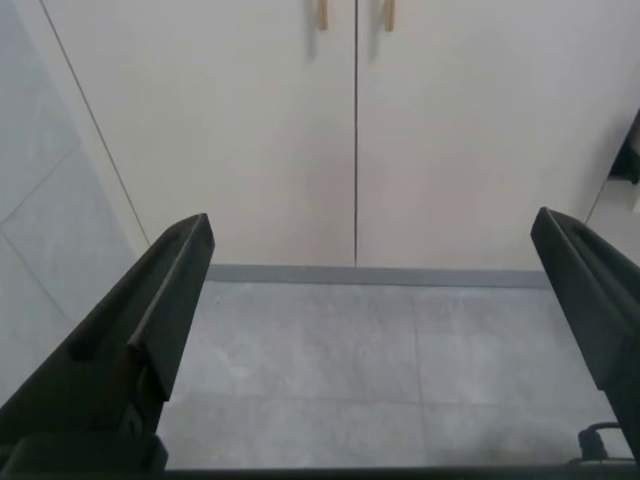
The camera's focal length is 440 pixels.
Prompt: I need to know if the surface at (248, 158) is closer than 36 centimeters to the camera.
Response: Nope.

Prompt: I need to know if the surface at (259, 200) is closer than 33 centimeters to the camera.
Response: Nope.

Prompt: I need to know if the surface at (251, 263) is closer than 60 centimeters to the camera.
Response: Nope.

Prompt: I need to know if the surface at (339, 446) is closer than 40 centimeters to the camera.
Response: Nope.

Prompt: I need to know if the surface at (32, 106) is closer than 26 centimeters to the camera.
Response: Nope.

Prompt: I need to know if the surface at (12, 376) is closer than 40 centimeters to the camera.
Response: Nope.

